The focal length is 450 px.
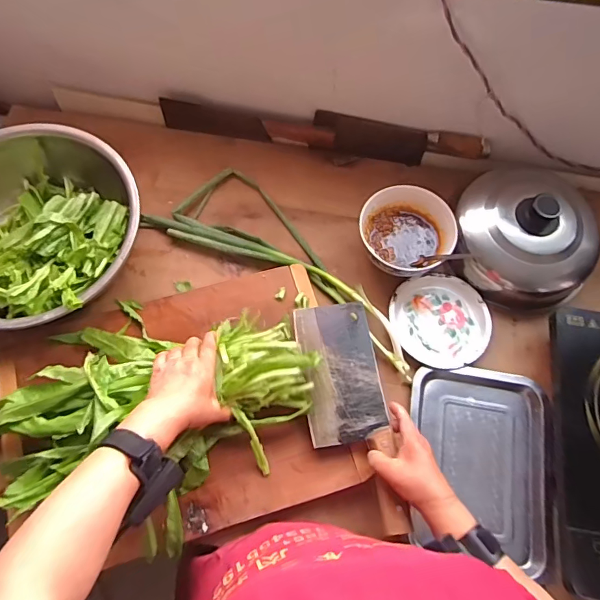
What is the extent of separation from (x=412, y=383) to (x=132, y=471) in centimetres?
37.7

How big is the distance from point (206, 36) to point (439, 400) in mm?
725

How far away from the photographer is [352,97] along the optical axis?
0.82 meters

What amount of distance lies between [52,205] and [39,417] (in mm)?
286

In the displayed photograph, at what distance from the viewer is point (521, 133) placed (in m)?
0.68

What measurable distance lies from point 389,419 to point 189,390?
24.9cm

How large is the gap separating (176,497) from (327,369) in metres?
0.24

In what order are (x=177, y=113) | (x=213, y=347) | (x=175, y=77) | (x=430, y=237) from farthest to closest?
(x=175, y=77), (x=177, y=113), (x=430, y=237), (x=213, y=347)

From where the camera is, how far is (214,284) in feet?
2.14

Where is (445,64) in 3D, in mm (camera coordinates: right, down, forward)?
(226, -366, 703)

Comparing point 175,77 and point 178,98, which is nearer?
point 178,98

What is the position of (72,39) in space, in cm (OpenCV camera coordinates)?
(-38.0, -43.5, 75.5)

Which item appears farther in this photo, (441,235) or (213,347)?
(441,235)

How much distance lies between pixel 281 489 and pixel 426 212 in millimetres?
446

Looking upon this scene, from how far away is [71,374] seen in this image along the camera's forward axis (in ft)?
1.84

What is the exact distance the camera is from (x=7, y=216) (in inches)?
27.16

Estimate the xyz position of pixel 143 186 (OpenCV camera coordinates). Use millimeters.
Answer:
(-255, -186, 738)

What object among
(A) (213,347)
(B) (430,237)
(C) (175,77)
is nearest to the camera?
(A) (213,347)

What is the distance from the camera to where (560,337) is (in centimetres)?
60.7

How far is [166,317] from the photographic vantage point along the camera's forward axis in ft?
2.05

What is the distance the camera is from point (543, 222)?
2.085 feet

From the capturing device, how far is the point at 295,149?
0.78 m

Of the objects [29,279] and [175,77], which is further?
[175,77]
